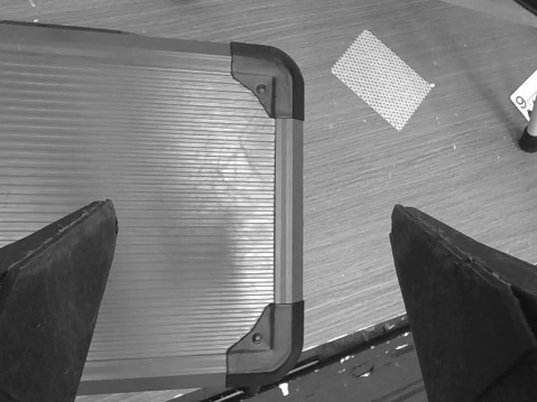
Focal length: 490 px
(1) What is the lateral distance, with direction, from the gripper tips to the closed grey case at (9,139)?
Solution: left: 134 mm
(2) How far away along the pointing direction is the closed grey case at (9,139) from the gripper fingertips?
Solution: 93 mm
